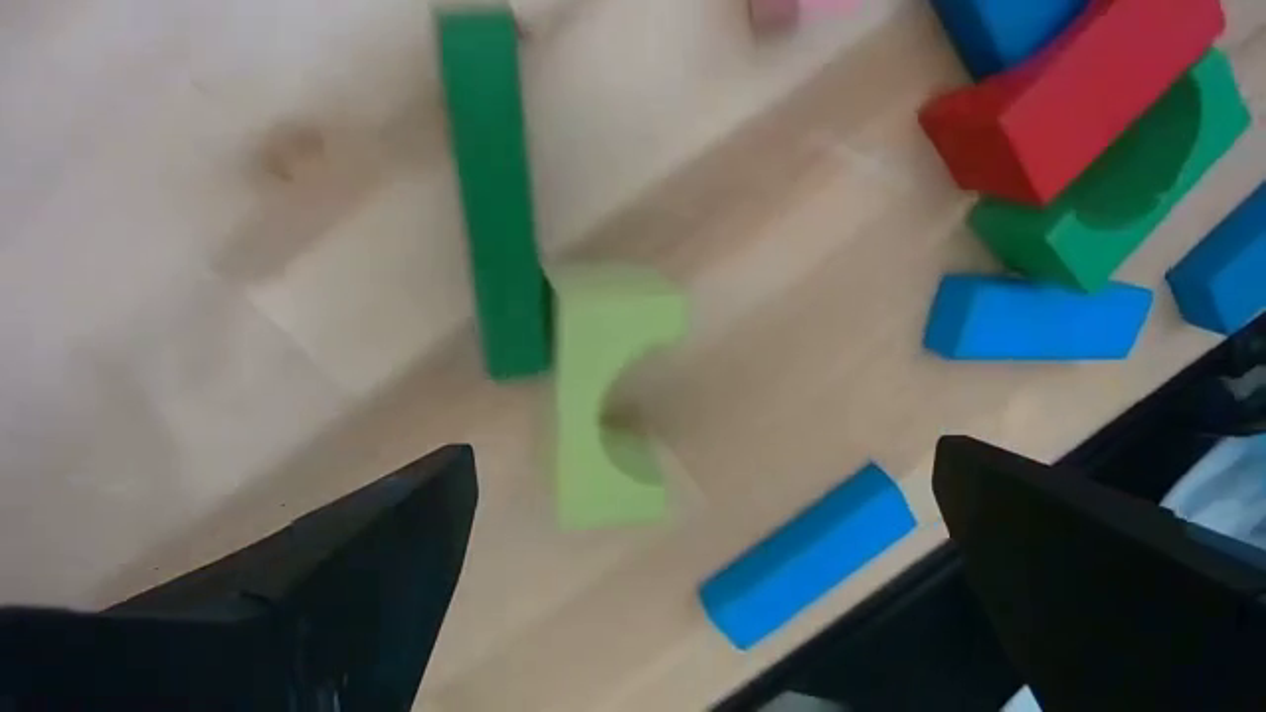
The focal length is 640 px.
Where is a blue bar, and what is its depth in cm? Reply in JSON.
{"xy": [810, 554], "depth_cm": 21.0}
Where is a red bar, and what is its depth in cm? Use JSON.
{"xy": [1071, 89], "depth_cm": 14.7}
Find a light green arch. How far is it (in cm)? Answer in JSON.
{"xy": [598, 392], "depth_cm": 14.7}
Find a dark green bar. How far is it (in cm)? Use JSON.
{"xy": [491, 188], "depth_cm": 12.6}
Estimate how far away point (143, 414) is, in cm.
14.9
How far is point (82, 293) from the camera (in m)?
0.136
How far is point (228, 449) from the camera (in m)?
0.159
